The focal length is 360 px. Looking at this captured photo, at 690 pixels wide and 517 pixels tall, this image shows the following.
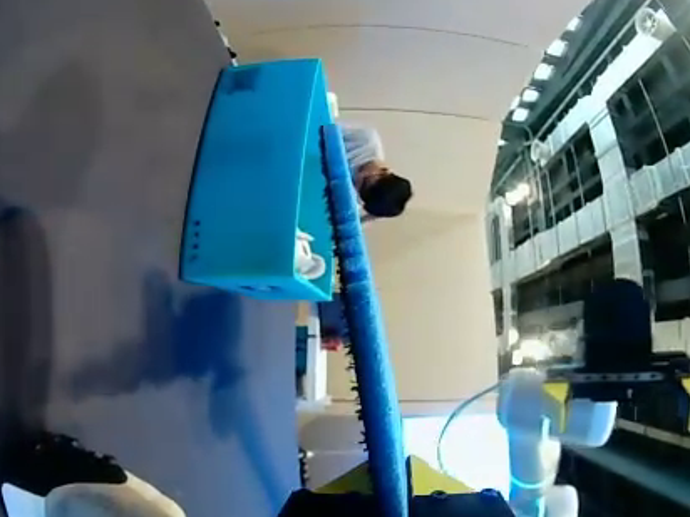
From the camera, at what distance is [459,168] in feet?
8.439

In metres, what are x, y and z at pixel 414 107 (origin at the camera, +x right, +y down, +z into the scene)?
(0.443, -1.070, 2.295)

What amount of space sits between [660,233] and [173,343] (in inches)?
206.55

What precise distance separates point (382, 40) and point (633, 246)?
13.741 feet

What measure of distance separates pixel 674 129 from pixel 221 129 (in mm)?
5345

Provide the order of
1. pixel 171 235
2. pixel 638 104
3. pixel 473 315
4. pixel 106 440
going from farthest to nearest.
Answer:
pixel 638 104, pixel 473 315, pixel 171 235, pixel 106 440

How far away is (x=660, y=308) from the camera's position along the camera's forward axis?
10.447ft

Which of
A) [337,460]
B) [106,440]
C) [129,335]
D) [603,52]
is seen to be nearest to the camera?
[106,440]

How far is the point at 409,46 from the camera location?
1711 millimetres

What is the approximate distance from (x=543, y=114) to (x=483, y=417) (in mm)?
6058

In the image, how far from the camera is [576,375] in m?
0.239

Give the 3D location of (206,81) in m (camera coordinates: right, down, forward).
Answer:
(-0.187, -0.238, 0.401)

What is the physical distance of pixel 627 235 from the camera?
12.213 feet

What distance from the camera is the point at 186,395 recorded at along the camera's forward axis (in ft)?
1.237

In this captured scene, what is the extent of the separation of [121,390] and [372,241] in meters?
2.493

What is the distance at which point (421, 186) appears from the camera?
2714mm

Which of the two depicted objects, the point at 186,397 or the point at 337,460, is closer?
the point at 186,397

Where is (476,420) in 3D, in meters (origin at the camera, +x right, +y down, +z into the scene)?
(0.819, 1.015, 1.950)

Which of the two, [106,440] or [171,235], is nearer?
[106,440]

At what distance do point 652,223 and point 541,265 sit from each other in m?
2.449

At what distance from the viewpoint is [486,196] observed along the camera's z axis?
269.7 cm

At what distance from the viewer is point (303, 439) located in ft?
6.653

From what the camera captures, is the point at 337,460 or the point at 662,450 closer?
the point at 337,460
